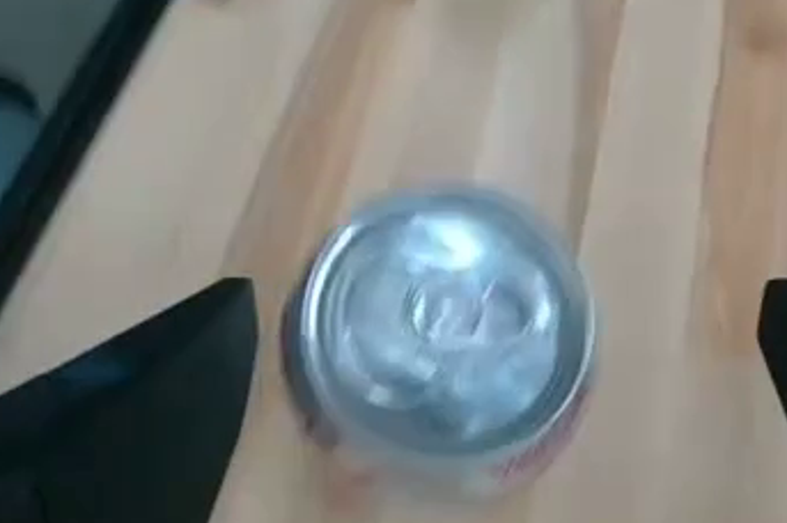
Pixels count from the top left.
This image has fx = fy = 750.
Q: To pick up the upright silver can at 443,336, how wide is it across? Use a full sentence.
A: To grasp the upright silver can at 443,336, the gripper must open about 5.7 centimeters.
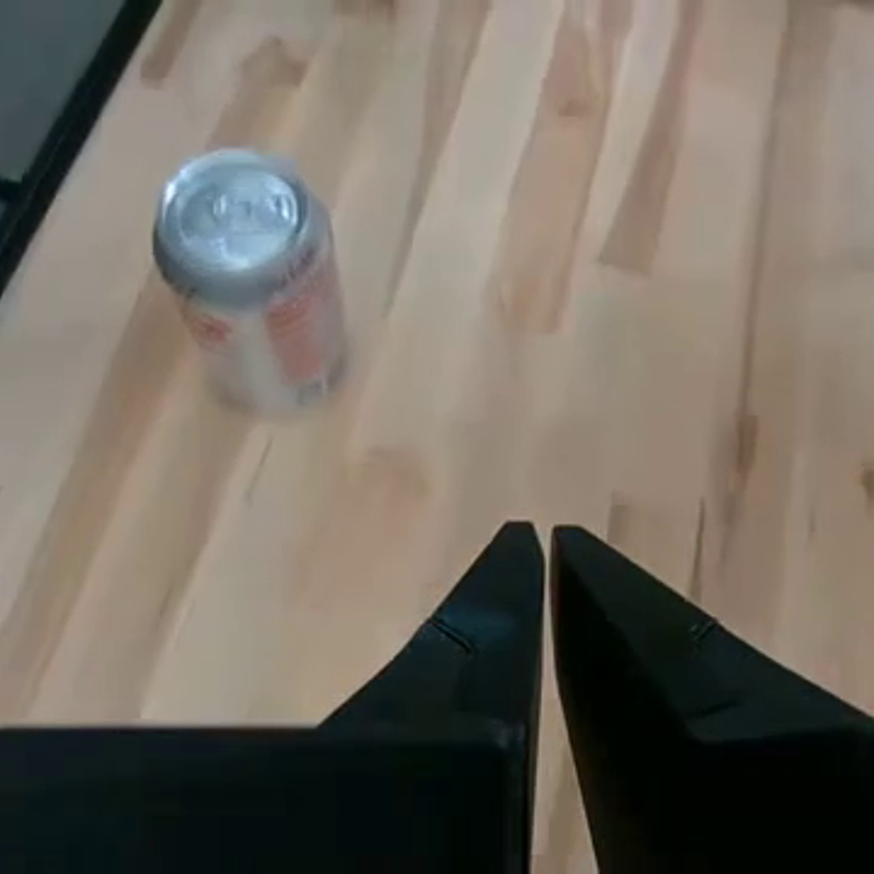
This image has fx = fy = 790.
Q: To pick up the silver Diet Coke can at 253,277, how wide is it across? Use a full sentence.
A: To grasp the silver Diet Coke can at 253,277, the gripper must open about 6.1 centimeters.
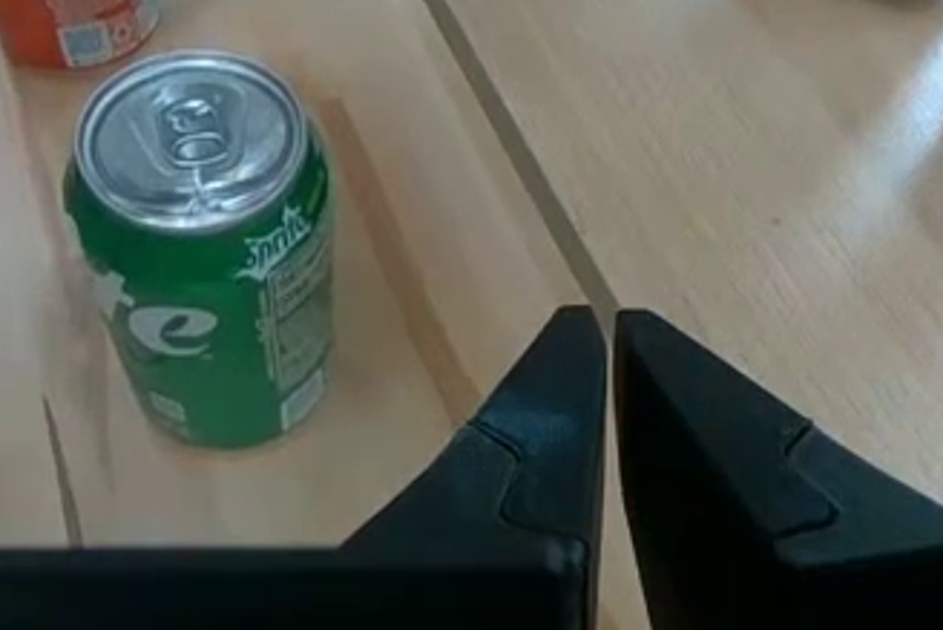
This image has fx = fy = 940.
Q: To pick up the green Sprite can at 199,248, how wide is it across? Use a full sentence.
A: To grasp the green Sprite can at 199,248, the gripper must open about 5.7 centimeters.
